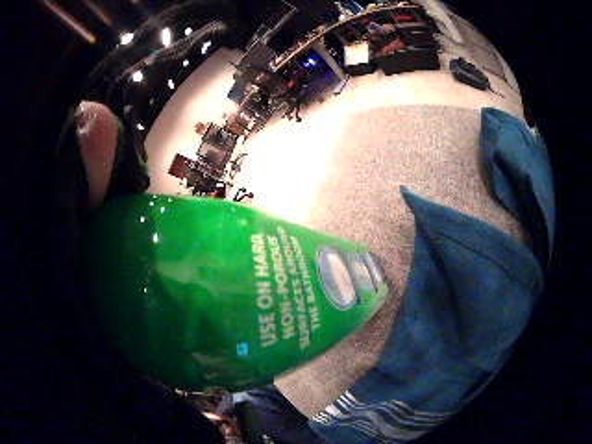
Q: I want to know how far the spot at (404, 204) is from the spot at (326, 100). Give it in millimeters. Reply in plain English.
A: The distance of the spot at (404, 204) from the spot at (326, 100) is about 1639 millimeters.
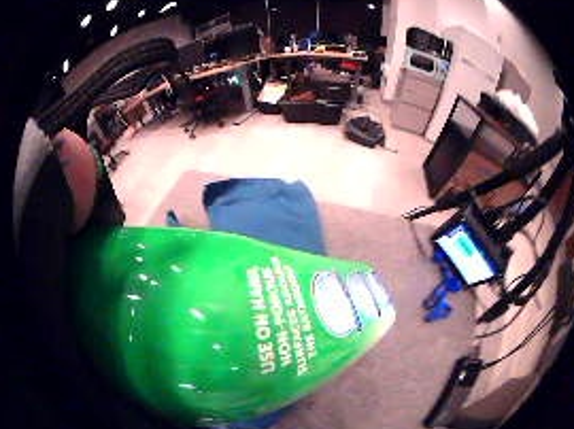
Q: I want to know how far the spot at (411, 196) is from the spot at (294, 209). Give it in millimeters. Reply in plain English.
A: The distance of the spot at (411, 196) from the spot at (294, 209) is about 1002 millimeters.
